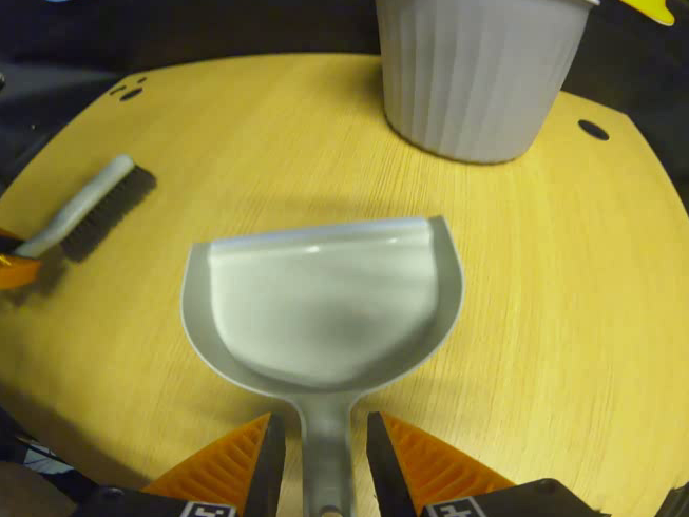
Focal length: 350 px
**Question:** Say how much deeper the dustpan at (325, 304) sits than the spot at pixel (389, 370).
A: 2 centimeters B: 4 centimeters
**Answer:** B

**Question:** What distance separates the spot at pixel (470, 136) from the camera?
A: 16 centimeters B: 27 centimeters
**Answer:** B

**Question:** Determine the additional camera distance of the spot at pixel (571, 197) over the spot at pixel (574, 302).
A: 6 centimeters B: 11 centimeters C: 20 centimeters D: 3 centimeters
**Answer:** A

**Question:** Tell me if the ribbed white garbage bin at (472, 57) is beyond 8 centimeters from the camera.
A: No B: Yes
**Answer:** B

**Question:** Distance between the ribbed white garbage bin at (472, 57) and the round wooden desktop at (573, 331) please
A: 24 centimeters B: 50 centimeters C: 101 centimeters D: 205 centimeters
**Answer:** A

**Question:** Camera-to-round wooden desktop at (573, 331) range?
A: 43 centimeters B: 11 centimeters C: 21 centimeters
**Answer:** C

